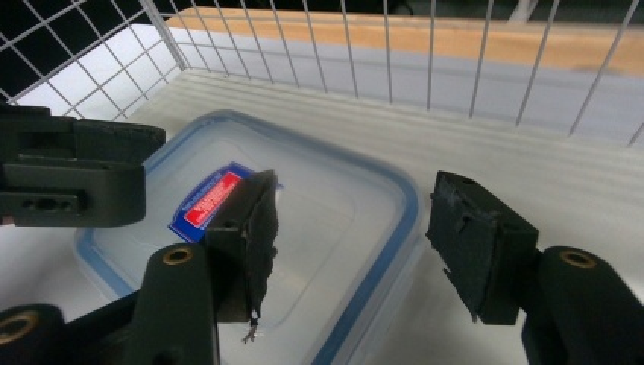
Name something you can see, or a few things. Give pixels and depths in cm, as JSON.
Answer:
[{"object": "lid", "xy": [334, 221], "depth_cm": 17.2}]

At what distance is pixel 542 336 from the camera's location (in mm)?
64

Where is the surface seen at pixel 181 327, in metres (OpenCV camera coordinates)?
(-0.020, 0.020, 0.046)

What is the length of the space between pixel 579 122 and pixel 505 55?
0.300ft

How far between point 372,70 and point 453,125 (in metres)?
0.091

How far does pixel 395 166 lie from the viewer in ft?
0.600

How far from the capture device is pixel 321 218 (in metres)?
0.174

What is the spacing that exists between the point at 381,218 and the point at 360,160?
37 mm

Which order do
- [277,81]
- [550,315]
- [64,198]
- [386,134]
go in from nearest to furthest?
1. [550,315]
2. [64,198]
3. [386,134]
4. [277,81]

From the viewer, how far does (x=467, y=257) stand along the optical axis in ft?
0.272

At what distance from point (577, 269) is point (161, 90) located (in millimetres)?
323

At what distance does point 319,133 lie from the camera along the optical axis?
0.722ft

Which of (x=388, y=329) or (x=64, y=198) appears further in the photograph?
(x=388, y=329)

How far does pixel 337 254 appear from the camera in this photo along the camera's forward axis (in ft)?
0.530

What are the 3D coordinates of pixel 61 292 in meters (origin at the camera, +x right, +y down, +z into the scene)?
(-0.159, 0.068, 0.201)

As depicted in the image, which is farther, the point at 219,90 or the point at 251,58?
the point at 251,58

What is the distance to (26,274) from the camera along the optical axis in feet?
0.709

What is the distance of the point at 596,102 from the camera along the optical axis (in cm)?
19.2
